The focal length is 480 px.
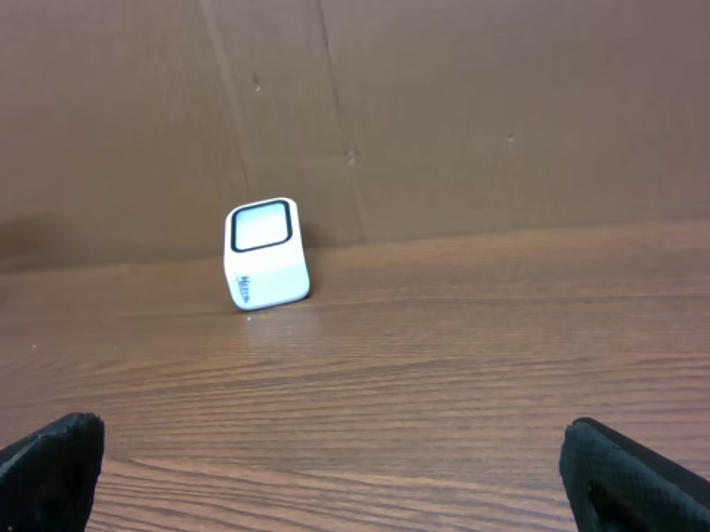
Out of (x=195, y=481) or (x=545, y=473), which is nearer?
(x=545, y=473)

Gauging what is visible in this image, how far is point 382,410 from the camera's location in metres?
0.363

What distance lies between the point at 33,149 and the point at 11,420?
1.543ft

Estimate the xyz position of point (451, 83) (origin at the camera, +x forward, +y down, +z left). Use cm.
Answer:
(54.1, -20.5, -10.8)

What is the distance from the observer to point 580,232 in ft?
1.859

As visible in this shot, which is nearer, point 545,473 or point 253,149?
point 545,473

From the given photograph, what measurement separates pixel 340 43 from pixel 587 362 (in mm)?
421

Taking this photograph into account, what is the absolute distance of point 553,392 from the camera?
348mm

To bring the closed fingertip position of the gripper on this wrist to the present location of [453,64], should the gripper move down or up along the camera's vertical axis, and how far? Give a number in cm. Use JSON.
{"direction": "up", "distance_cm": 25.7}

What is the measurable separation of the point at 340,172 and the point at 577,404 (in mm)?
397

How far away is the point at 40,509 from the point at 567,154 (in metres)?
0.579

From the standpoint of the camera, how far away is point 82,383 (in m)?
0.466

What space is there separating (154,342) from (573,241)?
1.575ft

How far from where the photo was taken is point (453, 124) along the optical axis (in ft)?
1.842

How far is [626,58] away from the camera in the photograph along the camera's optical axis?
49.4cm

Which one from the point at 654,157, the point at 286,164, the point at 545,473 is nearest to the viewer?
the point at 545,473

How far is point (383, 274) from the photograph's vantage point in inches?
22.21

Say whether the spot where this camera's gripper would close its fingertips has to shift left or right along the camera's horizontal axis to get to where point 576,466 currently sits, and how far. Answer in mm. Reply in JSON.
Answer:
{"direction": "right", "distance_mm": 46}

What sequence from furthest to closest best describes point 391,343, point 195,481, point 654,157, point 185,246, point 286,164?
point 185,246 > point 286,164 > point 654,157 > point 391,343 > point 195,481

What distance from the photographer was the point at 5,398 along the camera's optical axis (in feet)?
1.529

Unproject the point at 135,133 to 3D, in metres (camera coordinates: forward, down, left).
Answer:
(0.664, -0.188, 0.312)

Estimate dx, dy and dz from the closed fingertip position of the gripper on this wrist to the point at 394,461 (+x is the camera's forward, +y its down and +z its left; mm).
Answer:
(223, 95, -30)

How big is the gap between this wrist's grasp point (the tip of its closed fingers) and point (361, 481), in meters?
0.238

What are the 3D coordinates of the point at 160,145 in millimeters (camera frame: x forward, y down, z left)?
(663, -170, 275)

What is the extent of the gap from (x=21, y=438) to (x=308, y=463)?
273 millimetres

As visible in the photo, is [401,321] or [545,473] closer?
[545,473]

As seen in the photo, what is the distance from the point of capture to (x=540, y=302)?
453 millimetres
